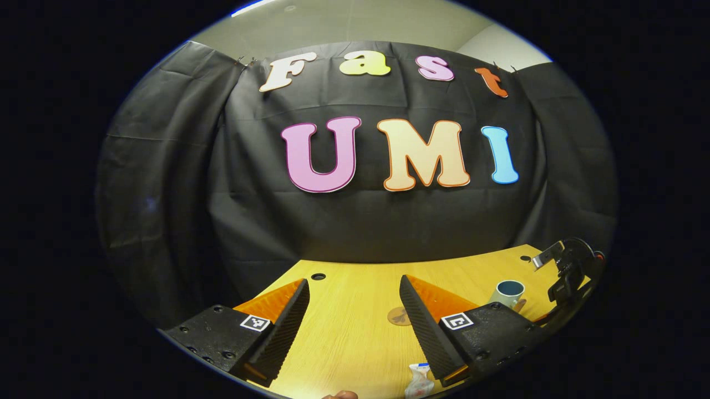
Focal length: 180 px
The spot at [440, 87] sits 58 centimetres from the camera.
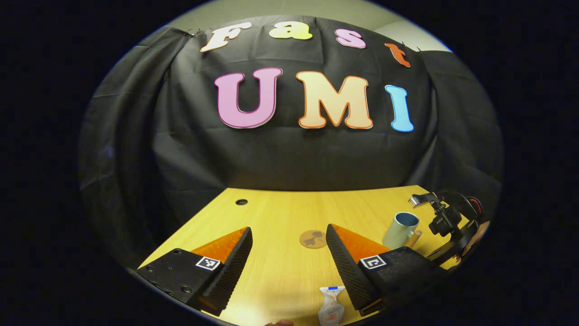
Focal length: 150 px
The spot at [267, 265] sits 26 centimetres from the camera.
